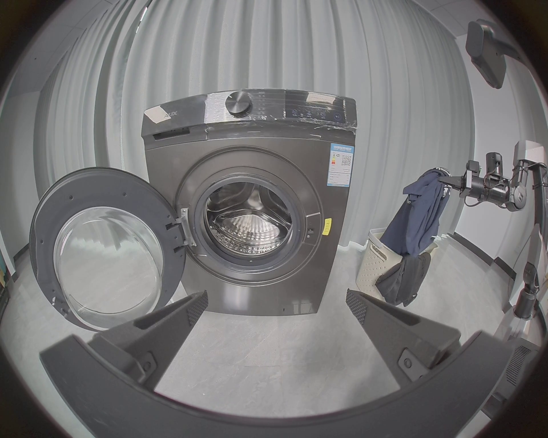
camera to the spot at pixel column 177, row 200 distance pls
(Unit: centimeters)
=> Roughly 39.4 cm from the viewpoint.
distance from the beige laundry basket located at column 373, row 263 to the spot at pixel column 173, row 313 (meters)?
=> The distance is about 0.799 m.
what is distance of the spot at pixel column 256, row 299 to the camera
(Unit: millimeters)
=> Close to 550 mm.
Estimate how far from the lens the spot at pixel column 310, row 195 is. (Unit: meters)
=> Around 0.391 m.
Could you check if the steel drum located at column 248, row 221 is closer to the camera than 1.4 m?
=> yes
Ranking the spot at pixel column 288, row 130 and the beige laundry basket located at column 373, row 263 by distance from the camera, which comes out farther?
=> The farther one is the beige laundry basket located at column 373, row 263.
